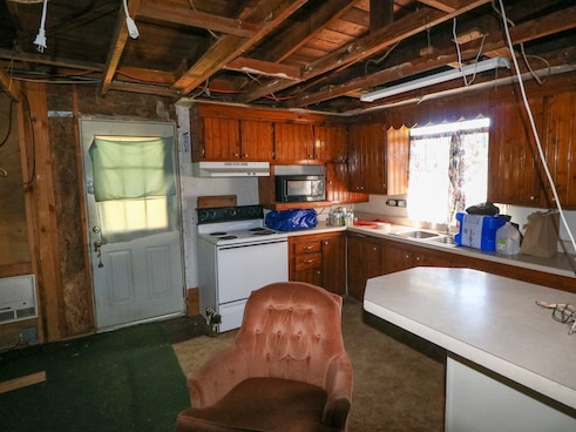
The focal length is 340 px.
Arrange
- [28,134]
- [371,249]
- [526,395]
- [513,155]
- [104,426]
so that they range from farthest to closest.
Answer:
1. [371,249]
2. [28,134]
3. [513,155]
4. [104,426]
5. [526,395]

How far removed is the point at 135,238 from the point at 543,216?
3991 mm

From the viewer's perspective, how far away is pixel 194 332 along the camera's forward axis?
3771 mm

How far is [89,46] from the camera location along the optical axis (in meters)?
2.82

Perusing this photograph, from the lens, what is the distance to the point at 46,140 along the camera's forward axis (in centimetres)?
347

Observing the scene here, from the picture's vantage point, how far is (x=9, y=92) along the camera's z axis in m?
2.90

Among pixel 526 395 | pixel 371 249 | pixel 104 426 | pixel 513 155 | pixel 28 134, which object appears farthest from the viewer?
pixel 371 249

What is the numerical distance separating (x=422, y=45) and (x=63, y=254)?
12.4 feet

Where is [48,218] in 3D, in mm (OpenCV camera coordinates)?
(-2280, 24, 3534)

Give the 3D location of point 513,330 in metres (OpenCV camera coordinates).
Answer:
(0.93, 0.47, 1.35)

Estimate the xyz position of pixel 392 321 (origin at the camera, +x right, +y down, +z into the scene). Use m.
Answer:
(0.49, 0.49, 1.58)

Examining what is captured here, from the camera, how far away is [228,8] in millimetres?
2071

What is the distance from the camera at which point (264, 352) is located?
6.89 ft

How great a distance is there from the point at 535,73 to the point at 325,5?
5.78ft

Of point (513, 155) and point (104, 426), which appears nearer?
point (104, 426)

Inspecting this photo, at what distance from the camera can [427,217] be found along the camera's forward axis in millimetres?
4093

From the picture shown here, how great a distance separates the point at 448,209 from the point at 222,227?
106 inches

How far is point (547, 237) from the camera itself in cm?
272

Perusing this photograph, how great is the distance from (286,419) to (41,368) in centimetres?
259

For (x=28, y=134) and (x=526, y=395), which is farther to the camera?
(x=28, y=134)

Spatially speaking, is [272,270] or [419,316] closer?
[419,316]

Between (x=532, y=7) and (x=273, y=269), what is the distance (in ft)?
10.5

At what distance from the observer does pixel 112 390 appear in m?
2.81
